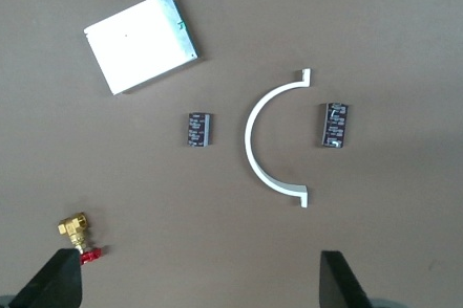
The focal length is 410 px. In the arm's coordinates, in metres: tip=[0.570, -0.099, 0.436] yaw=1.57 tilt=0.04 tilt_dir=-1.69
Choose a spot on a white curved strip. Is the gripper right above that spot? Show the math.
White curved strip: pixel (298, 191)
Spot straight below the gripper: (230, 136)
Offset right in the image: about 0.097 m
Offset up in the image: about -0.080 m
Image right, in the arm's axes = (cos(yaw), sin(yaw)) = (cos(1.57), sin(1.57)) = (0.001, 1.000)
Image up, in the arm's axes = (-sin(yaw), cos(yaw)) = (-1.000, 0.001)
Move = offset right * image right + offset up * image up = 0.097 * (0.001, 1.000) + (-0.080) * (-1.000, 0.001) = (0.080, 0.097) m
Target = tip + move = (0.570, -0.099) + (0.080, 0.097) = (0.650, -0.002) m
Length of the move = sqrt(0.080^2 + 0.097^2) = 0.126 m
Lined up (within 0.02 m)? 0.126 >= 0.02, so no
